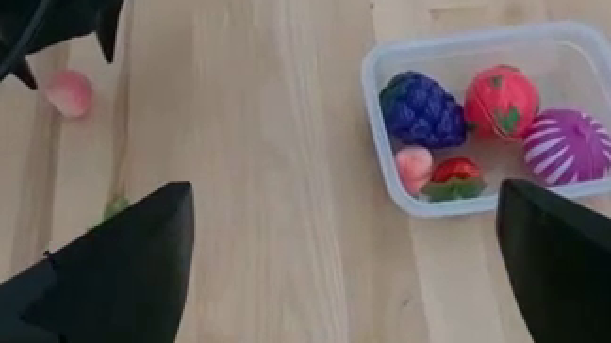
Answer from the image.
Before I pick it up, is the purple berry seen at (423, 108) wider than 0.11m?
no

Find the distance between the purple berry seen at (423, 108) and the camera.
It's 397mm away.

